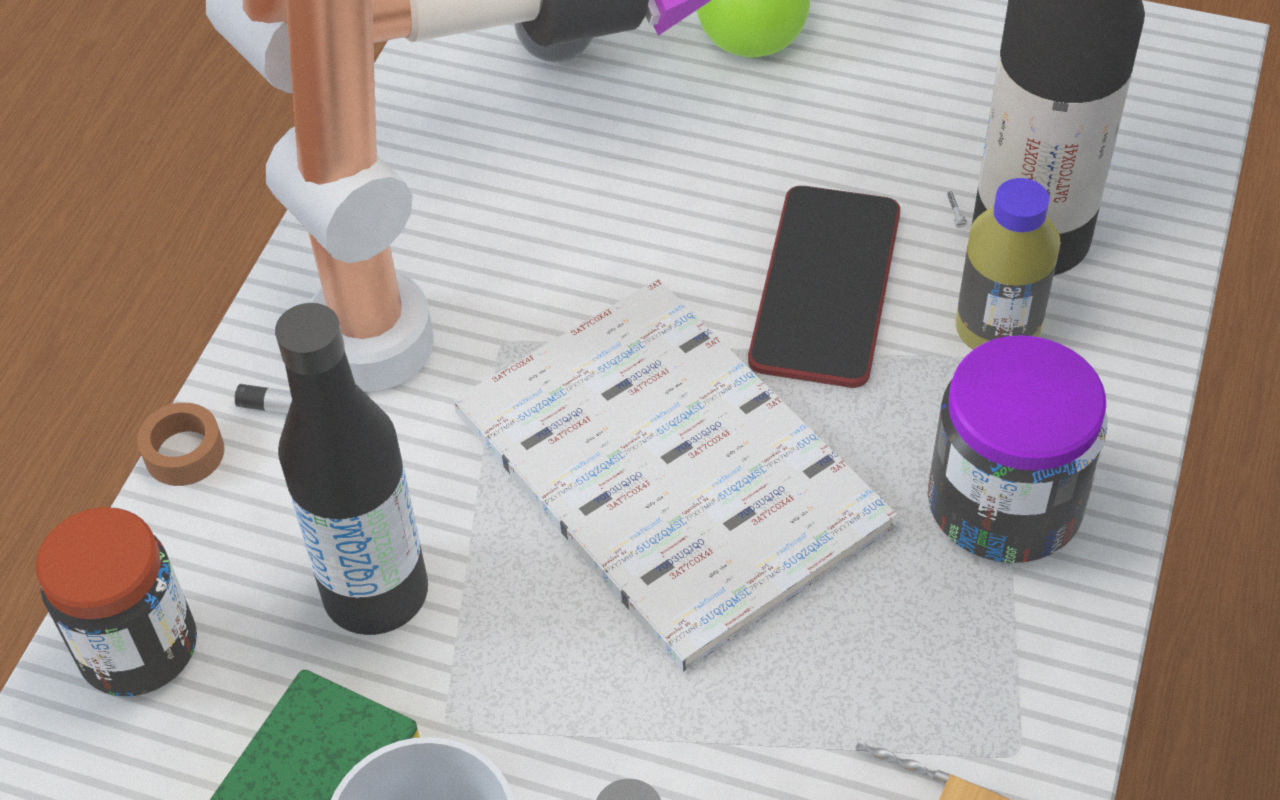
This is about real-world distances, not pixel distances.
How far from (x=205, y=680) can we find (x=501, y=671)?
16.1 centimetres

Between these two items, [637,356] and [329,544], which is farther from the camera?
[637,356]

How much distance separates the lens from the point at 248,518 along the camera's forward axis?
1111mm

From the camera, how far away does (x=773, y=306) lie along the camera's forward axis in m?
1.185

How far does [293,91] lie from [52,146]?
136.0 centimetres

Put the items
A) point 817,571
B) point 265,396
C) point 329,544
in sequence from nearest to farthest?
point 329,544
point 817,571
point 265,396

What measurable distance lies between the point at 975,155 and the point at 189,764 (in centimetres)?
63.2

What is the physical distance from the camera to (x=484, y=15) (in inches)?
43.20

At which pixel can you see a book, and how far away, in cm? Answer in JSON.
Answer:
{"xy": [674, 471], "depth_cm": 110.6}

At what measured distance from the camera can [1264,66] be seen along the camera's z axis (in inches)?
90.19

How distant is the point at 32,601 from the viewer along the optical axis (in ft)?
6.188

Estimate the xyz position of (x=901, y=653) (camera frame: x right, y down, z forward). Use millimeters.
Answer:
(142, 138, 1045)

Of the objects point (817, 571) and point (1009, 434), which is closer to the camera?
point (1009, 434)

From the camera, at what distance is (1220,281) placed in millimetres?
2092

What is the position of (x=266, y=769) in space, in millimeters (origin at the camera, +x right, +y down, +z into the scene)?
(-189, 187, 973)

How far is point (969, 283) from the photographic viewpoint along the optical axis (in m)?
1.136

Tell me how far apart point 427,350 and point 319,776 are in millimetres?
297

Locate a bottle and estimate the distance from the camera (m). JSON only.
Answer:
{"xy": [347, 482], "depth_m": 0.949}

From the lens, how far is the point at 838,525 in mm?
1080
